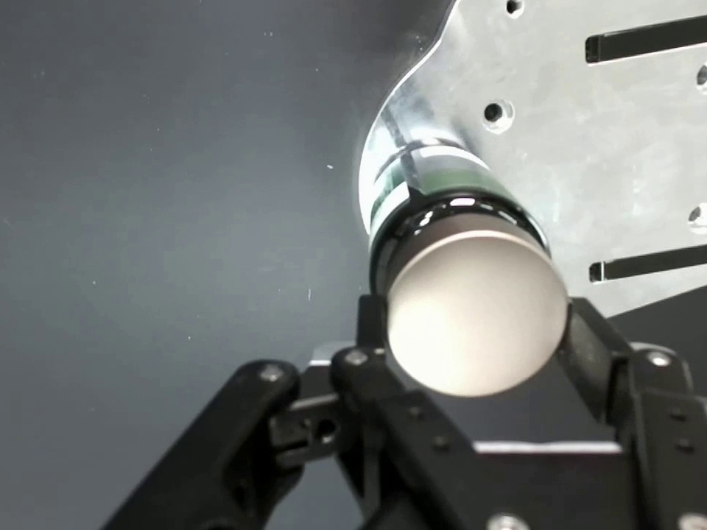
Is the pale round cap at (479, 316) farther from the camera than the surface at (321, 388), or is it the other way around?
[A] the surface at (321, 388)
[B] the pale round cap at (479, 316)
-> B
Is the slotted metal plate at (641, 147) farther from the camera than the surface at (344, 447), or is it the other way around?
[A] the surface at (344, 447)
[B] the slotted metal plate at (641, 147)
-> B
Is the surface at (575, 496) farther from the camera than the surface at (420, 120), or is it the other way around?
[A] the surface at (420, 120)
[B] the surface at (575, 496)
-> A
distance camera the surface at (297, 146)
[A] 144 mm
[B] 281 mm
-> B
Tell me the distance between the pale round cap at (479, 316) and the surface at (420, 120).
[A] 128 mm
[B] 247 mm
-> A
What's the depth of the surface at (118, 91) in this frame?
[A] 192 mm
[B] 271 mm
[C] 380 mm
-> B
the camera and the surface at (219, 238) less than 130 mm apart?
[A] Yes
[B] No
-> B
